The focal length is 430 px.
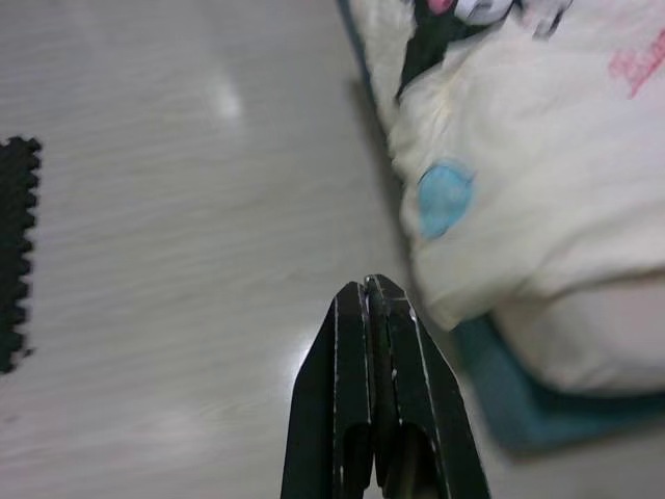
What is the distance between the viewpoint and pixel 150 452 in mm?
789

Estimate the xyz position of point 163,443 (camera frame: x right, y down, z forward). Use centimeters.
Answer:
(-31.8, 35.2, 79.2)

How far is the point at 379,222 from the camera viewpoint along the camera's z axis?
3.042 ft

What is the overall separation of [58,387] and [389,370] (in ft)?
3.16

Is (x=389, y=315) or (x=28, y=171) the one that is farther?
(x=28, y=171)

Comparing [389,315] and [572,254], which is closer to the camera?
[389,315]

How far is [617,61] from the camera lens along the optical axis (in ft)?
1.57

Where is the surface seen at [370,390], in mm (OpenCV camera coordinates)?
(6, 24, 73)

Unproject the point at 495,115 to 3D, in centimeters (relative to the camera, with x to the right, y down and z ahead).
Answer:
(18.1, -15.5, 48.2)

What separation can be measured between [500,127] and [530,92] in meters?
0.05

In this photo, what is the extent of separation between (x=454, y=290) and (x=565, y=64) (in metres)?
0.29

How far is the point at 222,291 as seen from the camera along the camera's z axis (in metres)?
0.88

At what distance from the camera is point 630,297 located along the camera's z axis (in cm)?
39.9

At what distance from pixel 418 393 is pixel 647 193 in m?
0.46

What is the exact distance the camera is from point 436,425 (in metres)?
0.07

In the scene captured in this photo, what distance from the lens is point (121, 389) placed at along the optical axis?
82.5cm

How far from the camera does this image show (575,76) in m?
0.48

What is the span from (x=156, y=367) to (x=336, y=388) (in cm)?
86.2

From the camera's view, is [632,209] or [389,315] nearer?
[389,315]

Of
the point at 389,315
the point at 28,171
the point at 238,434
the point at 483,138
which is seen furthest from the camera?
the point at 28,171

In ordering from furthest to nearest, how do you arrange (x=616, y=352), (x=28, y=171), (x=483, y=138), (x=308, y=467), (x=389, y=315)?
(x=28, y=171), (x=483, y=138), (x=616, y=352), (x=389, y=315), (x=308, y=467)

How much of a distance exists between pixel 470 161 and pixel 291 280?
49.3 centimetres

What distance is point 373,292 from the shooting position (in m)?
0.10
